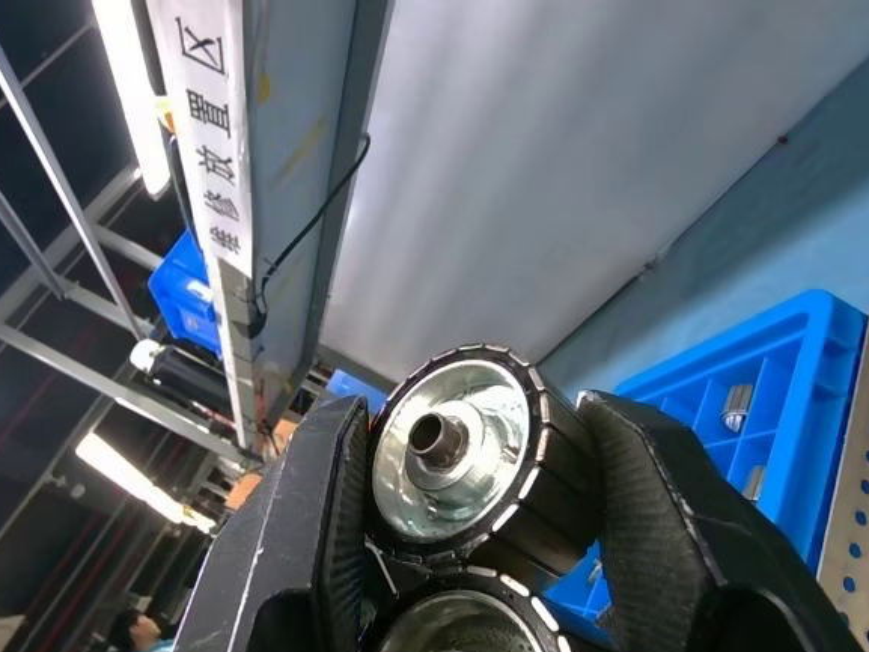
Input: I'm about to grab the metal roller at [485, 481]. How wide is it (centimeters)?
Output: 3.5 centimeters
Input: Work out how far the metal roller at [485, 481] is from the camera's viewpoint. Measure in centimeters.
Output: 8.1 centimeters
